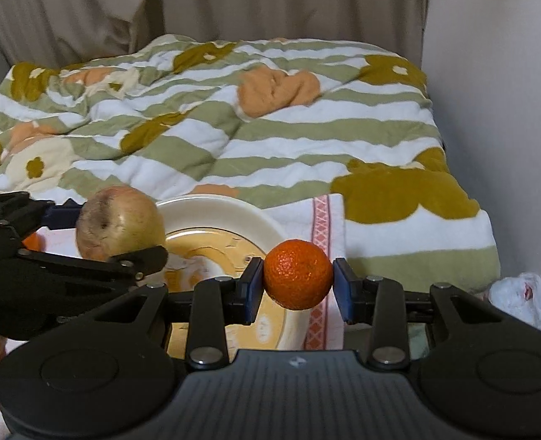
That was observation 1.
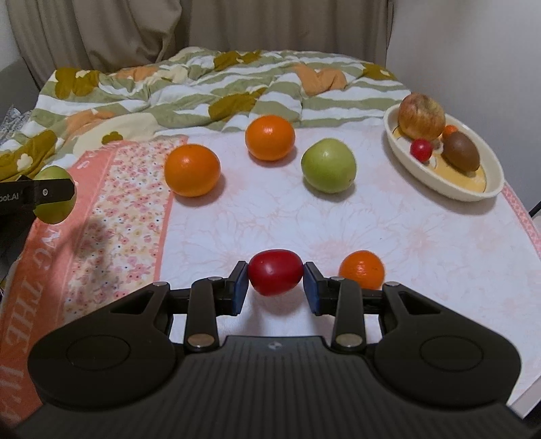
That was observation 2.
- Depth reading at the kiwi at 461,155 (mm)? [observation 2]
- 263 mm
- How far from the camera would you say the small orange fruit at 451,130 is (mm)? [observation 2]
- 300 mm
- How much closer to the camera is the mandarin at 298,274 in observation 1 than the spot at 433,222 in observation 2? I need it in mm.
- 104 mm
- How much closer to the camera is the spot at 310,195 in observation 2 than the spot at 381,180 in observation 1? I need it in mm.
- 185 mm
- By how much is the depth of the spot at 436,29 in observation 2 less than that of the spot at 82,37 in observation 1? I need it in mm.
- 351 mm
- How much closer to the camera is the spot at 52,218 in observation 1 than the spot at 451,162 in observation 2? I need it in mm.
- 84 mm
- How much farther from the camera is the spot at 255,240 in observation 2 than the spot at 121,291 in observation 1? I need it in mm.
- 80 mm
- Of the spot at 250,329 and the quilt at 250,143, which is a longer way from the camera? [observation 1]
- the quilt at 250,143
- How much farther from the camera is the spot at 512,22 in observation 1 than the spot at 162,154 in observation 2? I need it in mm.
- 110 mm
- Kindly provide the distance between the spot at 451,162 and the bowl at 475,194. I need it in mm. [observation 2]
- 83 mm
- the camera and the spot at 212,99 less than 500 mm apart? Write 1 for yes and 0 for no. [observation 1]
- 0
